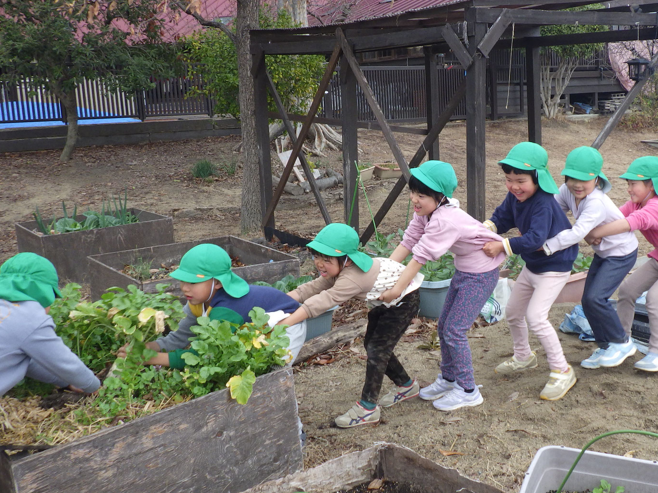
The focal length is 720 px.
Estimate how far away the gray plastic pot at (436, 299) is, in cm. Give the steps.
Endpoints: (442, 280), (431, 318)
Physical size ≈ 31.4 cm
Apparent size = √((442 - 431)² + (318 - 280)²) = 40 px
Depth = focal length · physical size / apparent size = 720 · 31.4 / 40 = 565.2 cm
